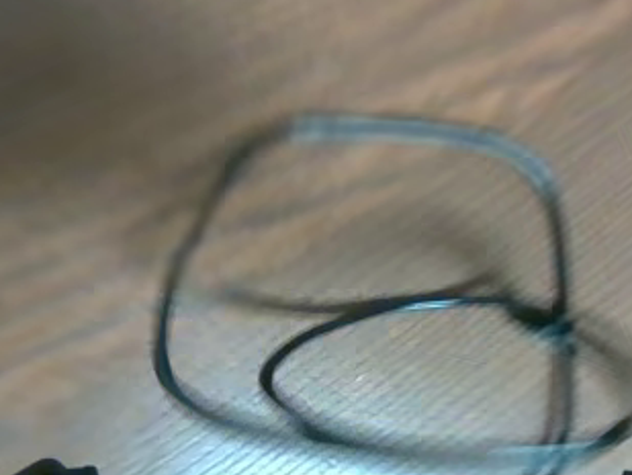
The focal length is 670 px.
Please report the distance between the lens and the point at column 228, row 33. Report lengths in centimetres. The distance between the lens and the point at column 228, row 33 is 25.3 centimetres.
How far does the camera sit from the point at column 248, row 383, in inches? The depth of the point at column 248, row 383 is 9.5 inches.
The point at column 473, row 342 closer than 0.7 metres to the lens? yes
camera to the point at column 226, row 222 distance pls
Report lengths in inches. In camera coordinates, the point at column 226, row 222 has a depth of 9.7 inches.
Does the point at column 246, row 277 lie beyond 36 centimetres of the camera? no
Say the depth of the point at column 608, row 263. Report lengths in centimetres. The point at column 608, row 263 is at a depth of 27.9 centimetres.
